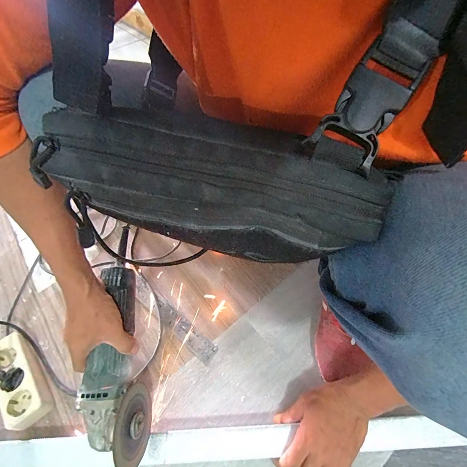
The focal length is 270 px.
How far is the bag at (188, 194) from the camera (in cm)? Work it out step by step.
Edge pixels: (32, 155), (384, 215)
Actual span: about 24.6 cm
Span in the image = sqrt((384 - 32)^2 + (215 - 155)^2) = 357 px
Depth = focal length * actual span / span in the image = 270 * 24.6 / 357 = 18.6 cm
